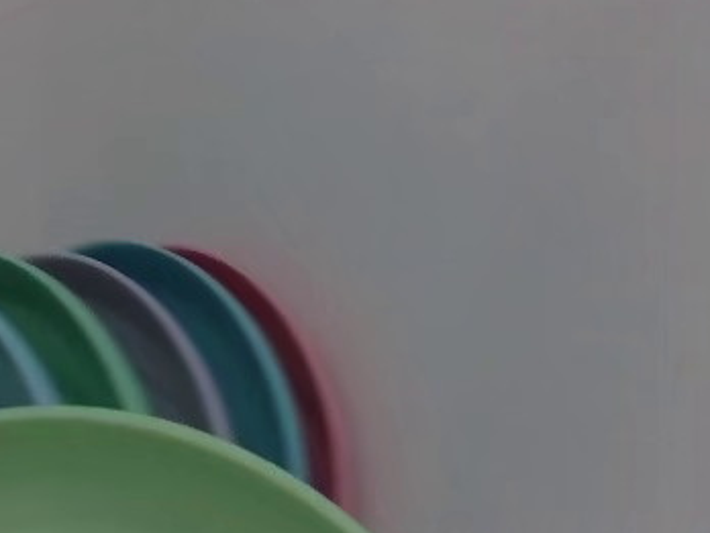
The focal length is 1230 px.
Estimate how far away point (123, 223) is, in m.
0.547
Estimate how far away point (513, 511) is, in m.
0.461
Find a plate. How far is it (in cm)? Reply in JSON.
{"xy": [229, 337], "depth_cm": 48.1}
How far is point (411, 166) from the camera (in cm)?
47.3
